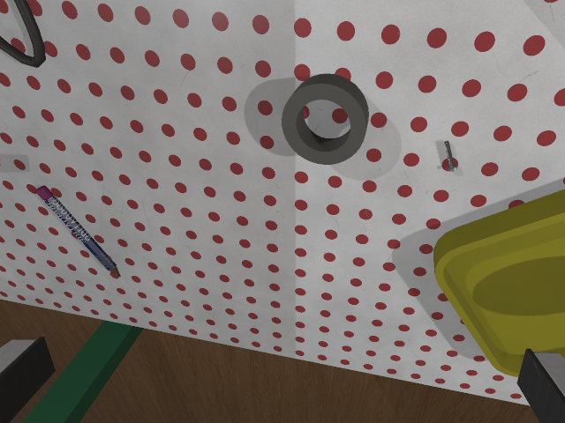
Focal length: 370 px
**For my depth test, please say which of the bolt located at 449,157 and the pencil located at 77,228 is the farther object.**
the pencil

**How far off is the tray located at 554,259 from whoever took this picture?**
23.8 cm

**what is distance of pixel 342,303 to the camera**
32.6 cm

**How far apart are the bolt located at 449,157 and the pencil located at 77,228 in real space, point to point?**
31.7 cm

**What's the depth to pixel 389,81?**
20.6 cm

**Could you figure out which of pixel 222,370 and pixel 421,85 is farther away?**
pixel 222,370

